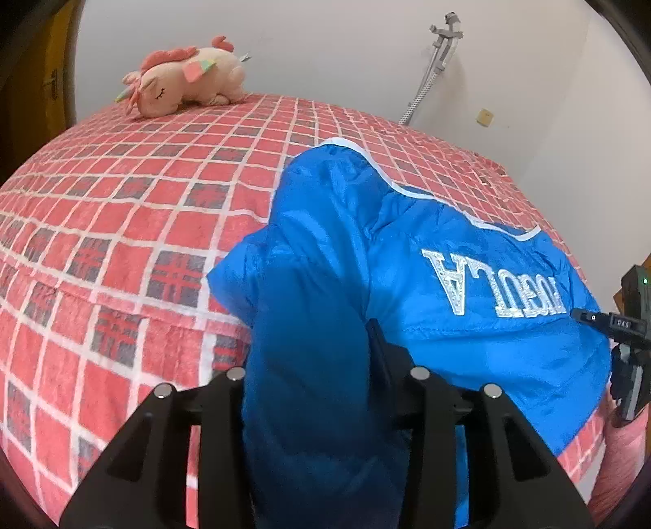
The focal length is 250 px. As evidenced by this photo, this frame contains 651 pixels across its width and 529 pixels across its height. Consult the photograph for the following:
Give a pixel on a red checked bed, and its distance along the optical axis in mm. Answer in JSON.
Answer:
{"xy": [143, 212], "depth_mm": 185}

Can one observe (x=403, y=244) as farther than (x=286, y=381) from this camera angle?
Yes

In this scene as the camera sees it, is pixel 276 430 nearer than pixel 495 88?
Yes

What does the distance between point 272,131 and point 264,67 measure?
77.8cm

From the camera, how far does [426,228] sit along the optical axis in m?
0.176

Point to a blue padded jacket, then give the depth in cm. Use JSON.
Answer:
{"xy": [467, 252], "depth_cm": 17.7}

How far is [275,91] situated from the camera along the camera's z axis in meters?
0.892

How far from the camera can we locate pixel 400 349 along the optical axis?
0.300 ft

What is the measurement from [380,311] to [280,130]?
380 mm

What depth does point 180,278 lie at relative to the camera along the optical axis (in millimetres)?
155

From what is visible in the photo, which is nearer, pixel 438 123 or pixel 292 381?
pixel 292 381

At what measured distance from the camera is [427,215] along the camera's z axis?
18.5 centimetres

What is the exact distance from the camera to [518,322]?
5.81 inches

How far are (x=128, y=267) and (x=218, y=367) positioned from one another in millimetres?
108

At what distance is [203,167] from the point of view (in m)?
0.254

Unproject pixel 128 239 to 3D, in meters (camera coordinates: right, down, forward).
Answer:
(-0.168, -0.024, 0.161)

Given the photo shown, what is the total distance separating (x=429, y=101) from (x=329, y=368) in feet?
4.266

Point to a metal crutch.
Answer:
[431,57]

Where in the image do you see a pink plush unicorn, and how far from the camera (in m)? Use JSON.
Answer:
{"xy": [183, 77], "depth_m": 0.330}

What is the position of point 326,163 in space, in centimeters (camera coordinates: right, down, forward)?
(0.0, -6.8, 15.4)

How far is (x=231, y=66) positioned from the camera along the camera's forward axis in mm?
402
